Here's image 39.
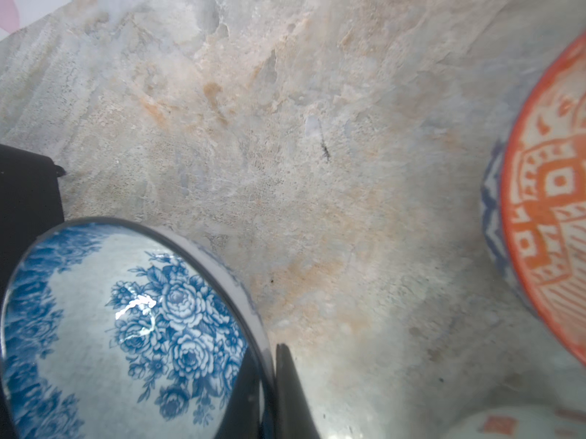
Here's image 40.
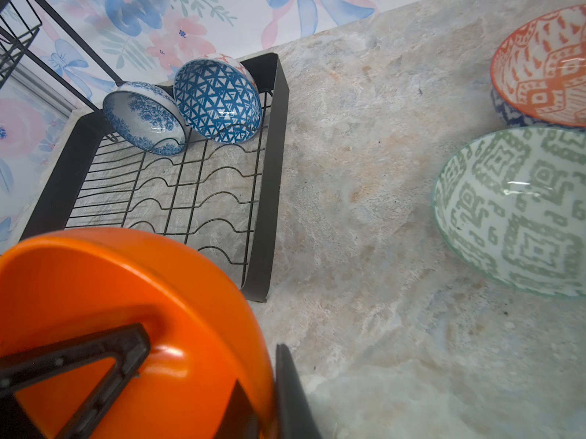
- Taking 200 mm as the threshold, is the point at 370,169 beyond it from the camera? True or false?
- true
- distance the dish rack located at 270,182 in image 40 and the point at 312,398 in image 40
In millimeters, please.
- I get 198 mm.
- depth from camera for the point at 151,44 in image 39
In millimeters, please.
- The point at 151,44 in image 39 sits about 160 mm away.
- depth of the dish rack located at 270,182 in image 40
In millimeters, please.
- Roughly 263 mm from the viewpoint.
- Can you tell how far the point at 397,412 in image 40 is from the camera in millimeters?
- The point at 397,412 in image 40 sits about 208 mm away.
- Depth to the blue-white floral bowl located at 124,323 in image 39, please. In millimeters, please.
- Estimated at 121 mm.
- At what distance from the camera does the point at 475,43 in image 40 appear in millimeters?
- Approximately 317 mm.
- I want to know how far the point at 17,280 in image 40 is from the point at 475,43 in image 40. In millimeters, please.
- About 449 mm, straight-line.
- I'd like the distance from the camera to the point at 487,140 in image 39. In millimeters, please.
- Roughly 135 mm.
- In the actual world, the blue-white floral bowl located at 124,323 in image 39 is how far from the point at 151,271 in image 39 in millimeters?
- I get 33 mm.
